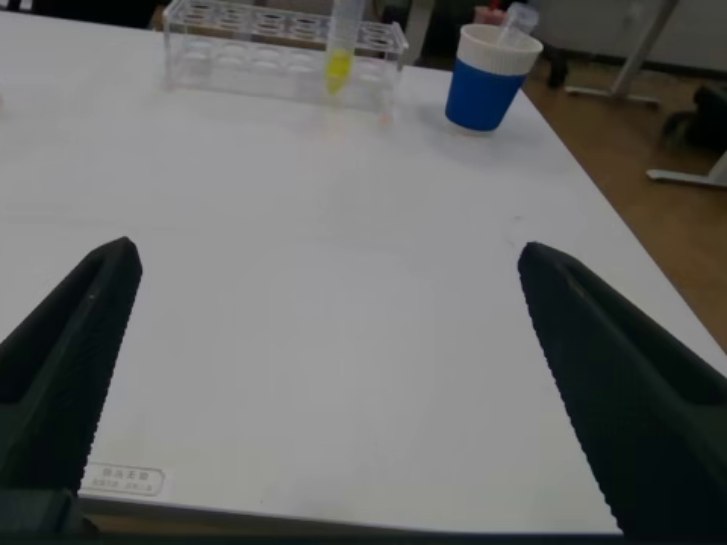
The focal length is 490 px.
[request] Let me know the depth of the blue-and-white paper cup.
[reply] around 45.3 cm
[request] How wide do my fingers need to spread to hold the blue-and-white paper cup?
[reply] around 6.5 cm
